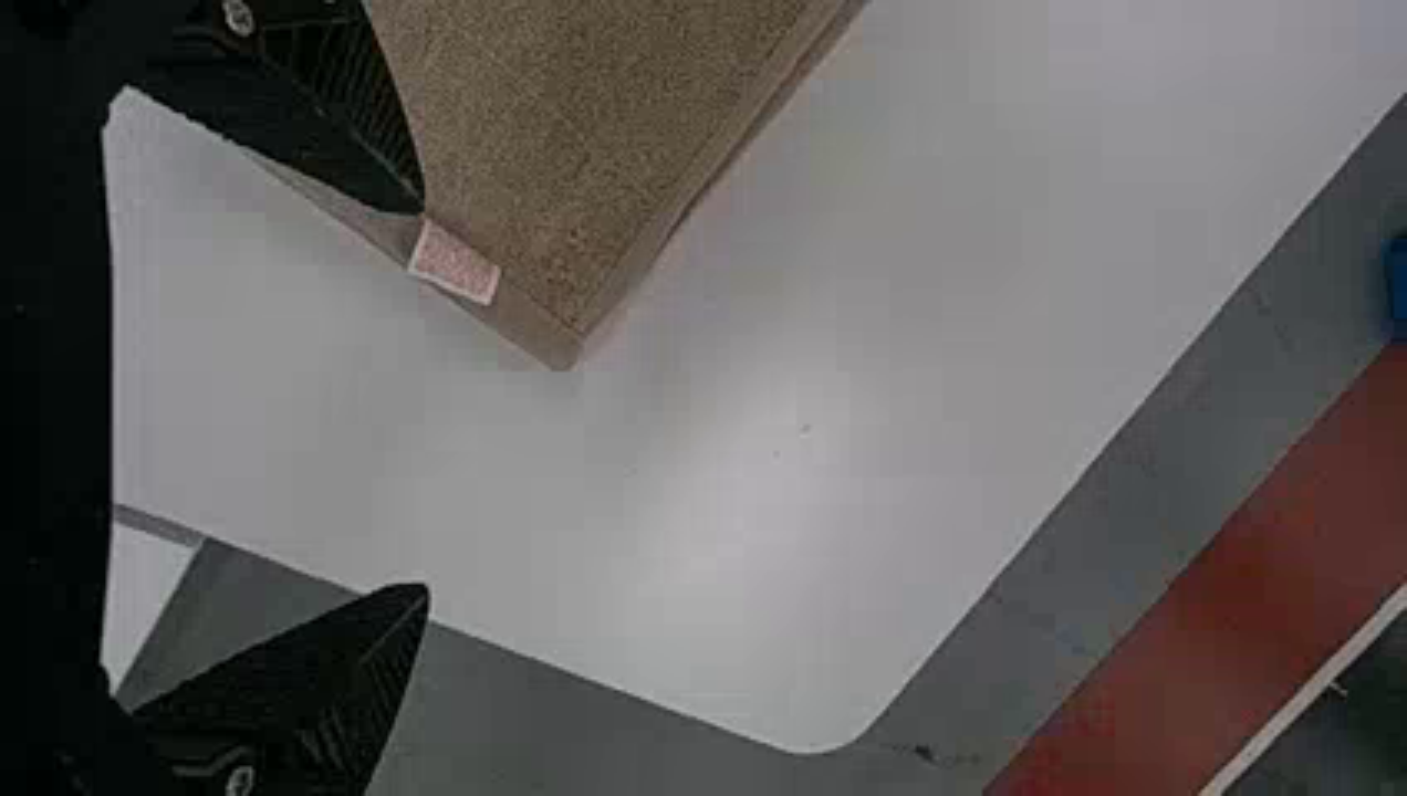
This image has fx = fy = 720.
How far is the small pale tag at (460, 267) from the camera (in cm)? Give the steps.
True size ≈ 2.7 cm
Edge pixels: (417, 244), (496, 287)
Size in the image = √((496 - 417)² + (287 - 244)²) = 90 px
Distance = focal length × true size / size in the image = 720 × 2.7 / 90 = 21.6 cm
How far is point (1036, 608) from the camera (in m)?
1.652
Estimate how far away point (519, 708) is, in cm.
133.2
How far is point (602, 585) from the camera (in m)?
0.325
